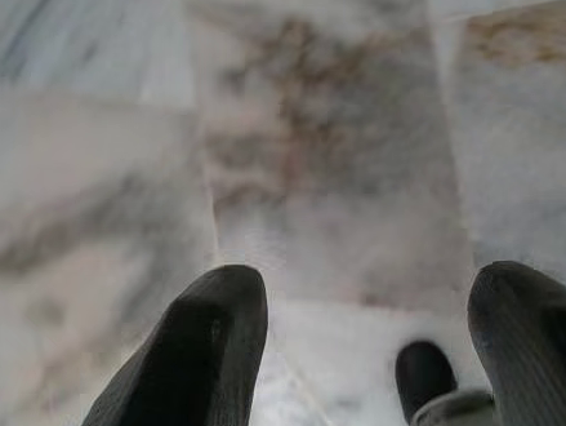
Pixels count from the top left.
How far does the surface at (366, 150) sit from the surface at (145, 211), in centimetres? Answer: 30.5
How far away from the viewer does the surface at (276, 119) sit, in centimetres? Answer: 70.5
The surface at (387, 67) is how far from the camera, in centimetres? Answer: 69.3
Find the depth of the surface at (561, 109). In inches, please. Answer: 25.7
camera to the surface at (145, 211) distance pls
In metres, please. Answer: 0.717
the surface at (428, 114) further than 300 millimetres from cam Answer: Yes.
